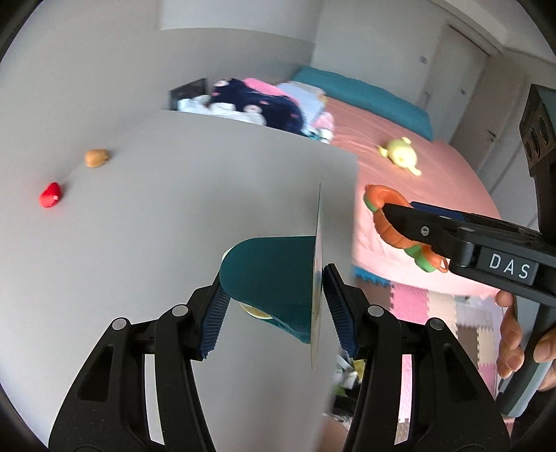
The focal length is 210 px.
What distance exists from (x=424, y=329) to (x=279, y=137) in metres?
0.385

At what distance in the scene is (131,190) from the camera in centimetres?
24.3

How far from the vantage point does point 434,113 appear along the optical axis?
95.54 inches

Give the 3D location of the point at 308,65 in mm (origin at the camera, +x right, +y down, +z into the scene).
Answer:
(336, -1803, 1950)

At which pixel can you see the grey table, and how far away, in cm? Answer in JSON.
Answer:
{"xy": [174, 216], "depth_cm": 22.9}

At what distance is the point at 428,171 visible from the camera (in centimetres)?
105.8

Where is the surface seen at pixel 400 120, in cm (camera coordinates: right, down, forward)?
(106.1, -90.4, 150.6)

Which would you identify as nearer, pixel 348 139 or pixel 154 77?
pixel 154 77

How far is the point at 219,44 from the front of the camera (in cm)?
50.0

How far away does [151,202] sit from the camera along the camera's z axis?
0.236 metres

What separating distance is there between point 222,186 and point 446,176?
4.849ft

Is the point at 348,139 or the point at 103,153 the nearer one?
the point at 103,153

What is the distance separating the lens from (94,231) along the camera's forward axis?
191mm

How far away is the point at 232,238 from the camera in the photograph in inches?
8.81

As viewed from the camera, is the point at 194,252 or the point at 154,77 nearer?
the point at 194,252

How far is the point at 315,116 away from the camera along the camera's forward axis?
2.921ft

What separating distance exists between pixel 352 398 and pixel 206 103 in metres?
1.120

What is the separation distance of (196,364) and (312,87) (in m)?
1.681

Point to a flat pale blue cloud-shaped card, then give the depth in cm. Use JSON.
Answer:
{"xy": [275, 275], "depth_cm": 9.3}
